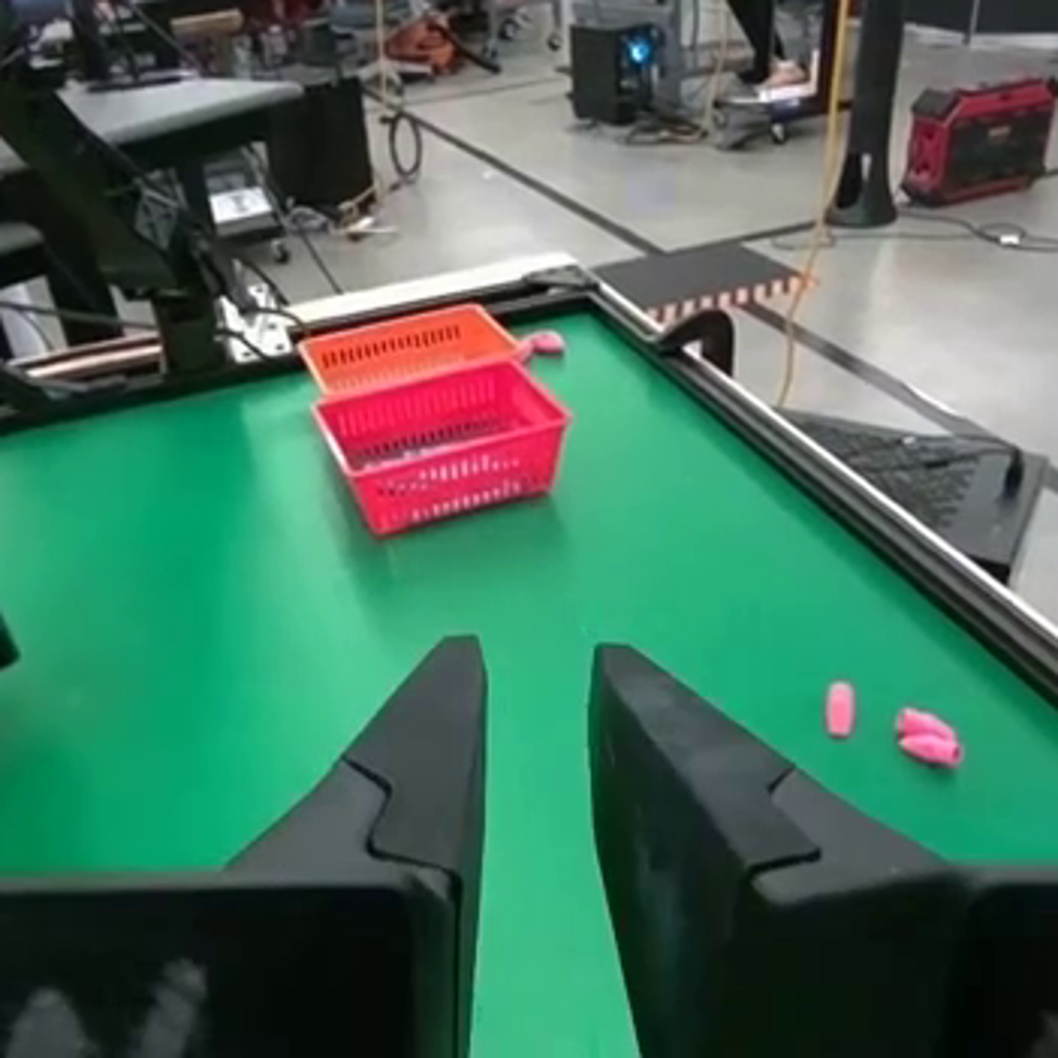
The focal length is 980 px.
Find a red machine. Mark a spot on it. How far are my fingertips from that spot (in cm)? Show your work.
Where the fingertips would meet: pixel (539, 685), depth ≈ 10.9 cm
Red machine: pixel (981, 137), depth ≈ 338.9 cm
Ahead = object depth - fingertip depth = 338.9 - 10.9 = 328.0 cm
Right of the fingertips ≈ 186.3 cm
Down from the fingertips ≈ -135.2 cm
Distance = sqrt(ahead^2 + right^2 + down^2) = sqrt(328.0^2 + 186.3^2 + (-135.2)^2) = 400.7 cm
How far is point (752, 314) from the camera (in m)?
2.81
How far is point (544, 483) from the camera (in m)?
0.65
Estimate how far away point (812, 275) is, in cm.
289.6
